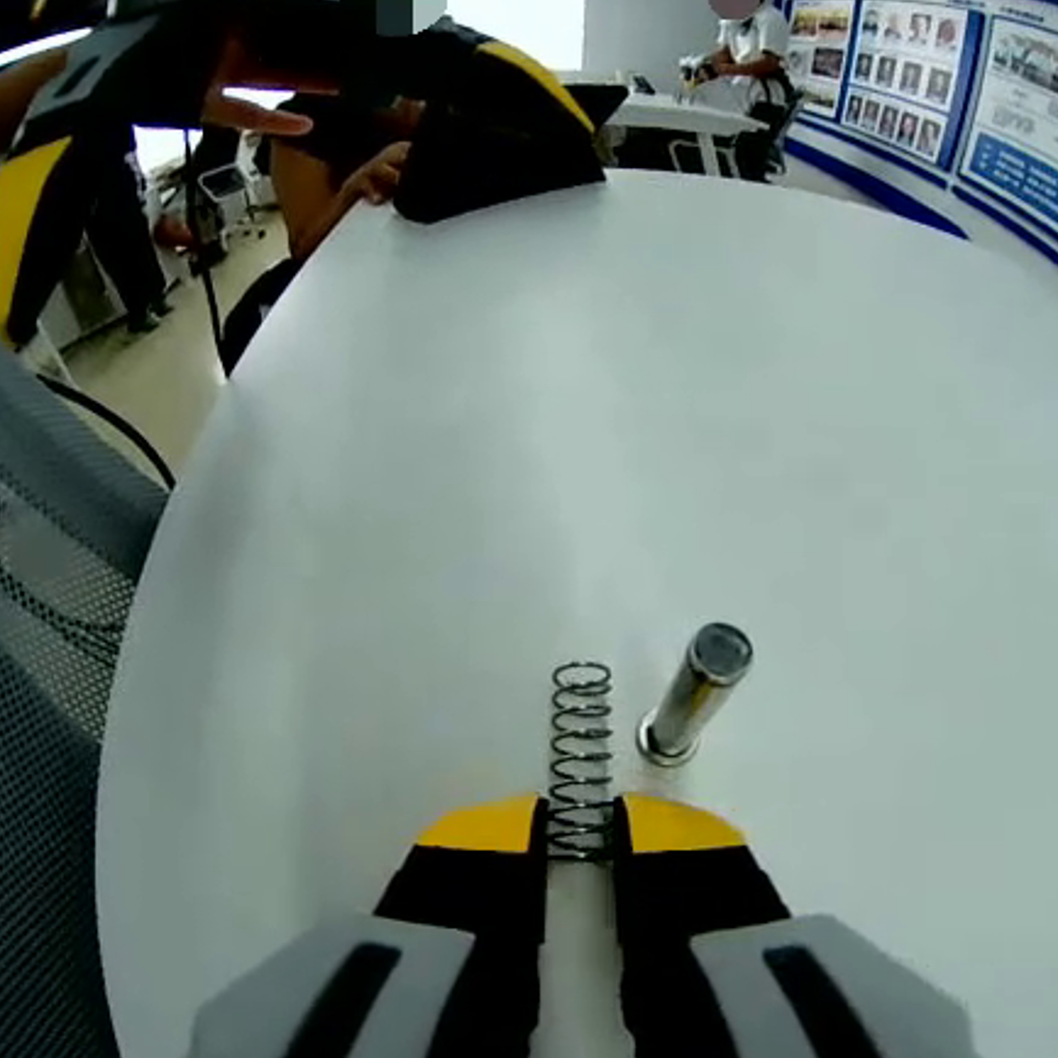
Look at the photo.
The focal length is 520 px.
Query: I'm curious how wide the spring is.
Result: 1.7 cm
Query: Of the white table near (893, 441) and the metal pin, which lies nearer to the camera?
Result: the metal pin
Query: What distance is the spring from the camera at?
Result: 12.9 cm
